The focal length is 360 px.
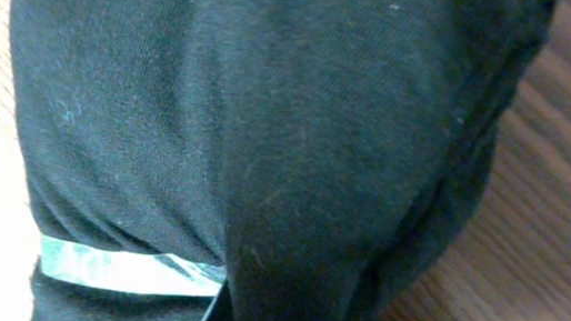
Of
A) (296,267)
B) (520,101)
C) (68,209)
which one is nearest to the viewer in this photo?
(296,267)

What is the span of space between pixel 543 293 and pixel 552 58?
66 mm

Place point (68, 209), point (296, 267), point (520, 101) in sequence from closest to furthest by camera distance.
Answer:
point (296, 267) < point (520, 101) < point (68, 209)

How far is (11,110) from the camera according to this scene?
0.145 metres

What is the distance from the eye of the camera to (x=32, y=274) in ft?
0.476

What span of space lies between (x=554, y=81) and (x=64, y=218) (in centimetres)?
16.1

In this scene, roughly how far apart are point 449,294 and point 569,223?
38 mm

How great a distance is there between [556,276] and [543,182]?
0.087 ft

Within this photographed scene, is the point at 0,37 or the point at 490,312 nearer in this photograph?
the point at 490,312

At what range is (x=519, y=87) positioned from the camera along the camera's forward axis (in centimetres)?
10.1

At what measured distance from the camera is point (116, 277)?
0.127 meters

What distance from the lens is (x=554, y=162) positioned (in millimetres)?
101

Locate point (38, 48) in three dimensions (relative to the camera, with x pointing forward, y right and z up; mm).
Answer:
(119, -84, 38)

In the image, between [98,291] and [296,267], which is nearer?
[296,267]

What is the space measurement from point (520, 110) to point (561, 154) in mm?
16

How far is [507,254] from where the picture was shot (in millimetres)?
105

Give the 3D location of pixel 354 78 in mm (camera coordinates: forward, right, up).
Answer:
(86, 16, 19)

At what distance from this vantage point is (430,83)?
0.276 ft

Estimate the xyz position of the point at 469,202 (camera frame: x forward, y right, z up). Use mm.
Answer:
(102, 51, -12)

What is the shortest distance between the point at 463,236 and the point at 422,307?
0.083ft

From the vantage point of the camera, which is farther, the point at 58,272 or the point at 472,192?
the point at 58,272

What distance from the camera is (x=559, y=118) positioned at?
100mm

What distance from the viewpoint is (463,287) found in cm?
10.9
